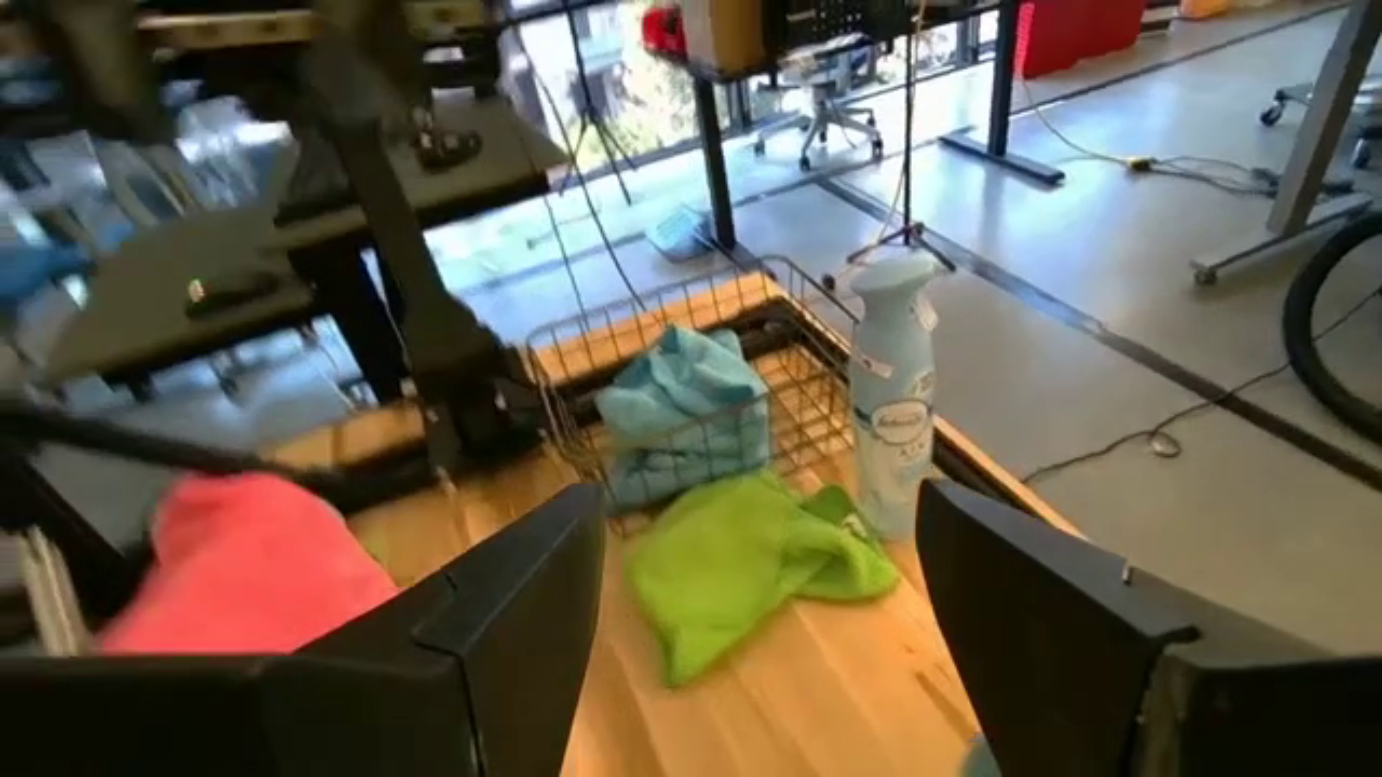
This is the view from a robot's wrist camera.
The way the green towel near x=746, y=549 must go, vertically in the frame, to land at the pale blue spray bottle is up.
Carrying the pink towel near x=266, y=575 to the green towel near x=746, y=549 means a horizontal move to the right in the frame.
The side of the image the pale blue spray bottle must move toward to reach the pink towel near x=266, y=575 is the left.
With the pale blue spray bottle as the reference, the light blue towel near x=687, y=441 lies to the left in the picture.
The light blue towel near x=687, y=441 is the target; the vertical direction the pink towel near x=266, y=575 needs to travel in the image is up.
